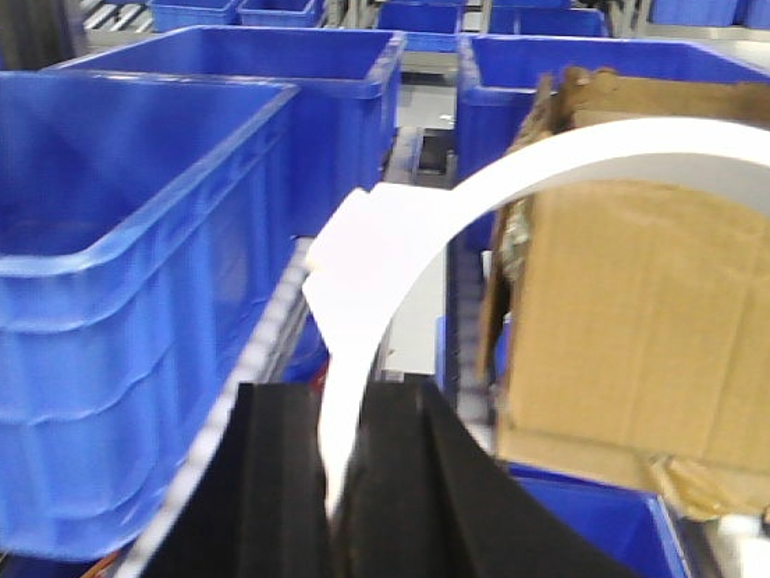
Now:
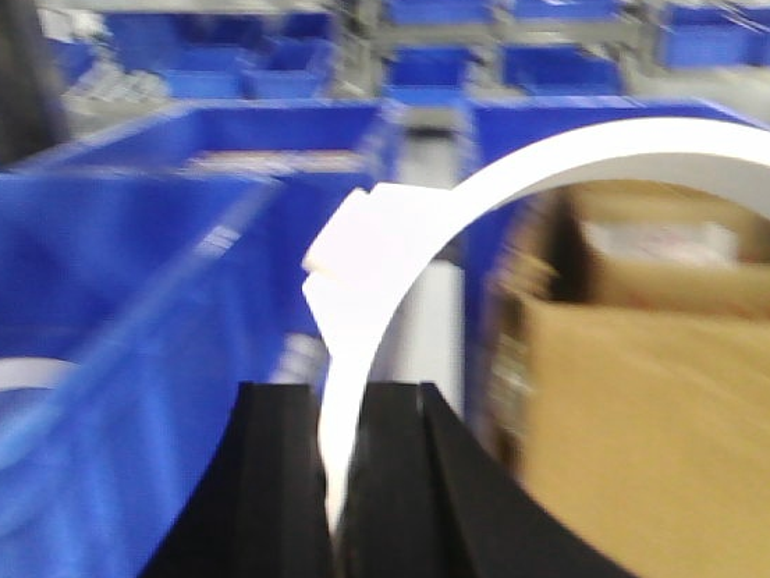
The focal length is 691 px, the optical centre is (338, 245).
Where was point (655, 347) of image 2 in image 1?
[642, 204]
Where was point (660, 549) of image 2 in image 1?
[633, 379]
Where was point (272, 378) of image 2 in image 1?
[283, 271]
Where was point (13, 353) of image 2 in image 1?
[38, 241]
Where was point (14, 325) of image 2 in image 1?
[39, 216]
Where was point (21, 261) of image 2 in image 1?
[47, 155]
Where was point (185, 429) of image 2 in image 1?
[219, 292]
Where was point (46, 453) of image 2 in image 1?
[129, 269]
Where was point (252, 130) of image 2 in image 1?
[257, 52]
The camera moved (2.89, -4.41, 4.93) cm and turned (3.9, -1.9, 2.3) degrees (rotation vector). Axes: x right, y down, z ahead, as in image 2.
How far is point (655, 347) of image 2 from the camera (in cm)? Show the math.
Same point in image 1: (642, 204)
Lens distortion: small
Corrected for the turn = (642, 204) rotated by (-3.9, 1.9, -2.3) degrees = (668, 238)
Parallax in y = 238 - 347 = -109 px
Pixels from centre = 238 - 245 = -7 px
Depth = (focal length * move down - pixels from centre * move ahead) / parallax = (691 * (-4.41) - (-7) * 4.93) / (-109) = (-3047.31 - (-34.51)) / (-109) = -3012.8 / (-109) = 27.6 cm
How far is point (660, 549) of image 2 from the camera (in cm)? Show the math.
Same point in image 1: (633, 379)
Lens distortion: small
Corrected for the turn = (633, 379) rotated by (-3.9, 1.9, -2.3) degrees = (672, 418)
Parallax in y = 418 - 549 = -131 px
Pixels from centre = 418 - 245 = 173 px
Depth = (focal length * move down - pixels from centre * move ahead) / parallax = (691 * (-4.41) - 173 * 4.93) / (-131) = (-3047.31 - 852.89) / (-131) = -3900.2 / (-131) = 29.8 cm
